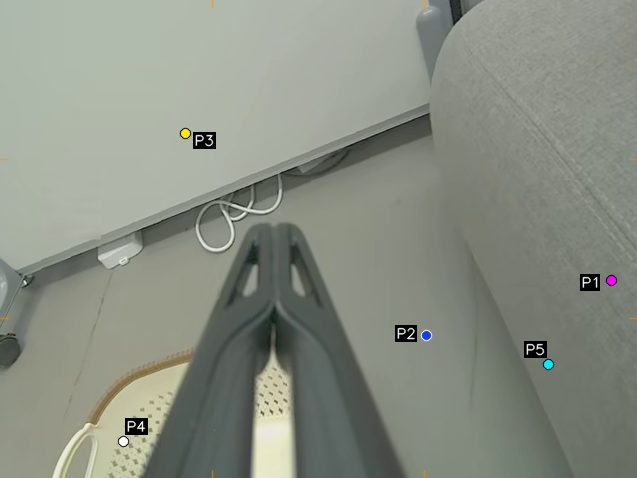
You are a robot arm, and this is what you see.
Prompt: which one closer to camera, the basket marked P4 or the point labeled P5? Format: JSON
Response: {"answer": "point labeled P5"}

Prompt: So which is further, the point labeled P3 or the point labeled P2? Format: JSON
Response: {"answer": "point labeled P3"}

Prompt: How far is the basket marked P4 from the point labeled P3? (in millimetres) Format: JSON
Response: {"answer_mm": 486}

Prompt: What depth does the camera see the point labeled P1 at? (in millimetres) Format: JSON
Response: {"answer_mm": 236}

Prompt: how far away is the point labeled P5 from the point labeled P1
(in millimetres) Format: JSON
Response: {"answer_mm": 105}

